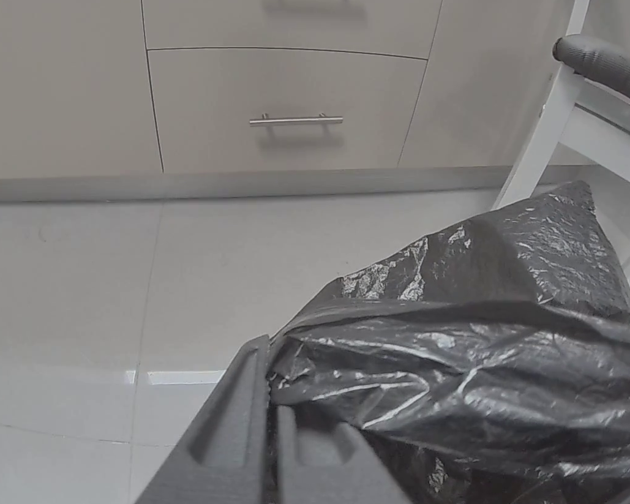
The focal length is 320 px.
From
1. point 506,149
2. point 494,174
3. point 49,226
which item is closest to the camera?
point 49,226

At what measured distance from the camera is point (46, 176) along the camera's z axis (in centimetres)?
44.1

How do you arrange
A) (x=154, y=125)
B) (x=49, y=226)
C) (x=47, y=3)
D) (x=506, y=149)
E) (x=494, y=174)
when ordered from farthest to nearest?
(x=494, y=174) > (x=506, y=149) > (x=49, y=226) > (x=154, y=125) > (x=47, y=3)

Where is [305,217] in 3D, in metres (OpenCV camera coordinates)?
(-0.018, -0.072, 0.658)

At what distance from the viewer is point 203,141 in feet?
1.573

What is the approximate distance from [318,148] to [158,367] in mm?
438

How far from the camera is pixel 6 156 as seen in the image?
38.6 cm

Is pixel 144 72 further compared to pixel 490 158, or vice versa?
pixel 490 158

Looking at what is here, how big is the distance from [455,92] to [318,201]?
358 mm

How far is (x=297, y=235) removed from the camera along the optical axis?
619mm

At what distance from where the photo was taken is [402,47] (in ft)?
1.423

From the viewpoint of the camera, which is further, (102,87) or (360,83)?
(360,83)

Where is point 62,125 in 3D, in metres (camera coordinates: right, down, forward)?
(-0.408, -0.189, 0.382)

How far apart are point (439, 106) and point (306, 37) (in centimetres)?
29.2

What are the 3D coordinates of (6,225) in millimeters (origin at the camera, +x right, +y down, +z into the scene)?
(-643, -21, 480)

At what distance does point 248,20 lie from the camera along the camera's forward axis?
13.80 inches

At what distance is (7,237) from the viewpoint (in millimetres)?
463

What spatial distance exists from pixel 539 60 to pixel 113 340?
91.8cm

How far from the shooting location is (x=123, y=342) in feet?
1.364

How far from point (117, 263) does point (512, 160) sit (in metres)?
0.887

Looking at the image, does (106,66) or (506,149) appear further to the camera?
(506,149)

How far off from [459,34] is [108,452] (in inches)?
31.32

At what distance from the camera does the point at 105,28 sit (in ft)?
0.980
